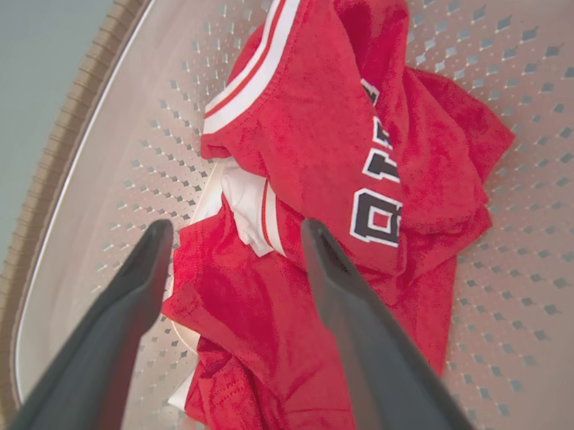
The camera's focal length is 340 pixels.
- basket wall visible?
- Yes
